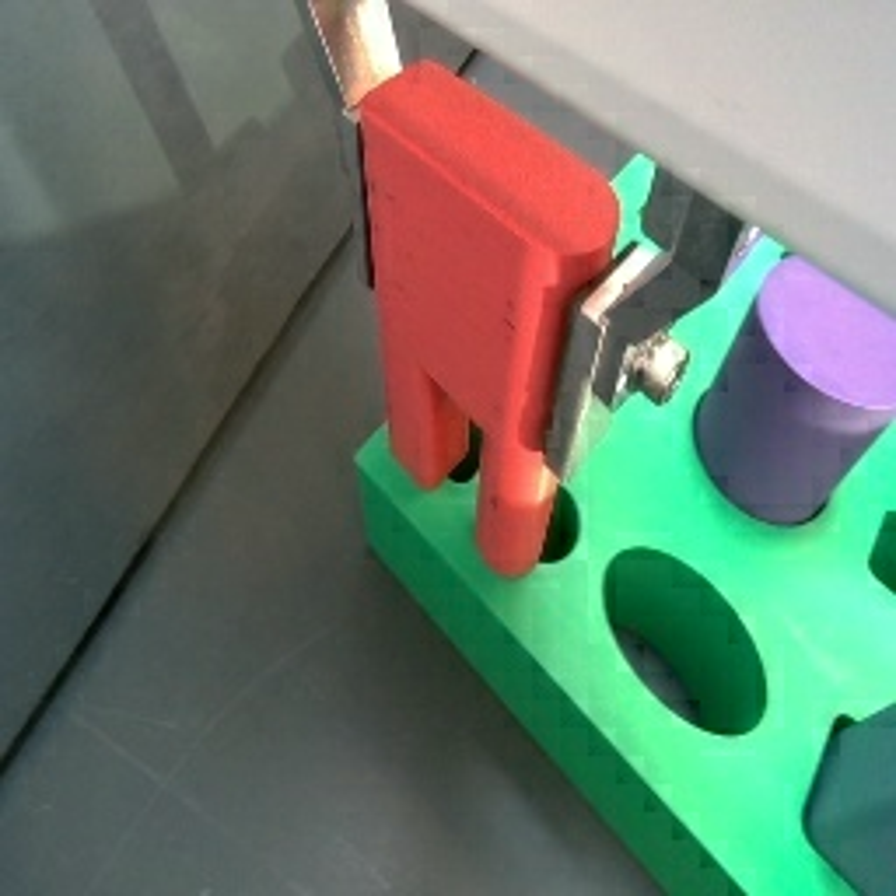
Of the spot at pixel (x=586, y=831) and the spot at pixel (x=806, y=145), the spot at pixel (x=586, y=831) is lower.
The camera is 22 centimetres above the table.
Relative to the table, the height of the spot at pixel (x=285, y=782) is 0 centimetres.
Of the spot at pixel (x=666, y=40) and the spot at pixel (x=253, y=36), the spot at pixel (x=666, y=40) is higher.
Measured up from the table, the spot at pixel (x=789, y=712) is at 5 centimetres.
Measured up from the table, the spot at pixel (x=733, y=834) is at 5 centimetres.
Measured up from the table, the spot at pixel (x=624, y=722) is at 5 centimetres.
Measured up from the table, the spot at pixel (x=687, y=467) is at 5 centimetres.
